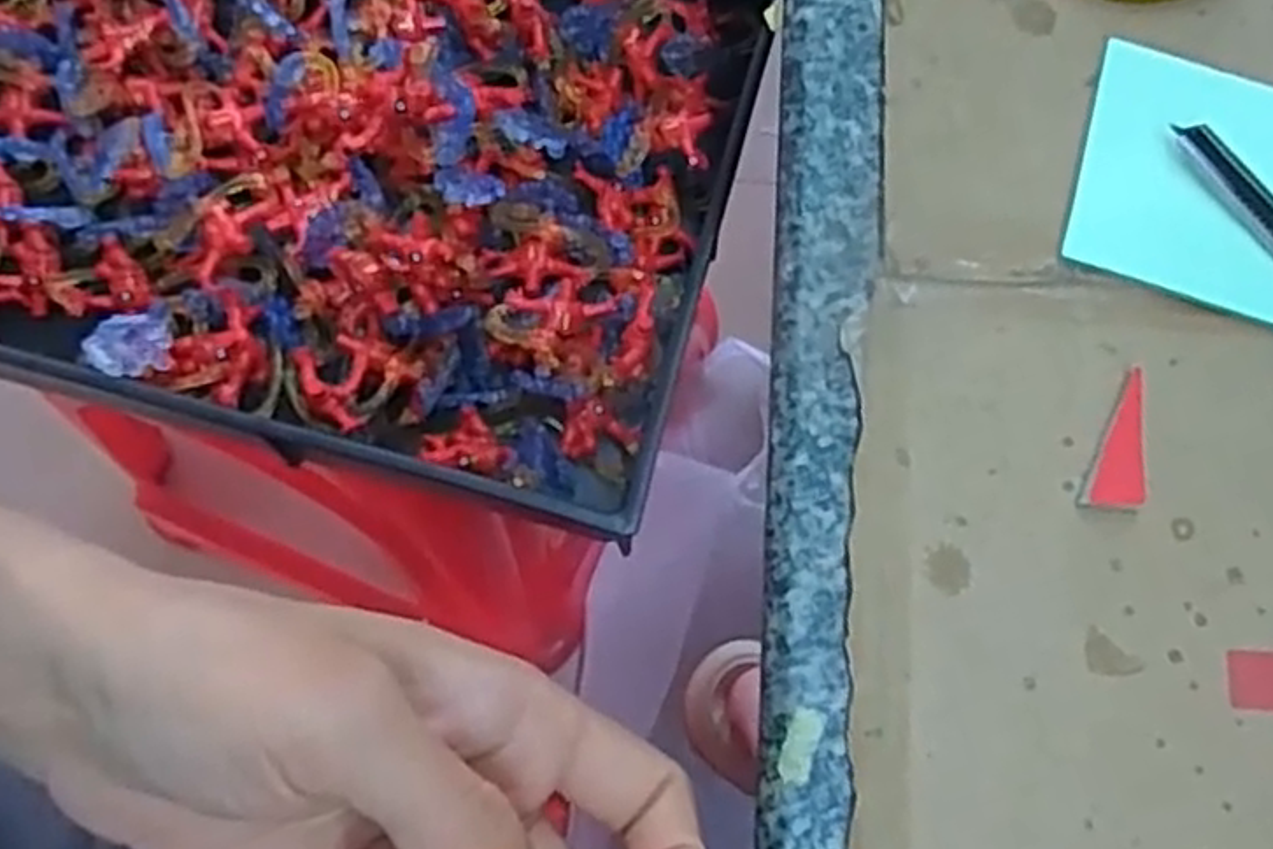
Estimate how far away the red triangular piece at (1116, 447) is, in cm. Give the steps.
Edges: (1141, 369), (1100, 510)
Real size ≈ 3.9 cm
Size in pixels = √((1141 − 1100)² + (510 − 369)²) = 147 px
Focal length ≈ 1140 px
Distance from the camera = focal length × real size ÷ size in pixels = 1140 × 3.9 ÷ 147 = 30.2 cm
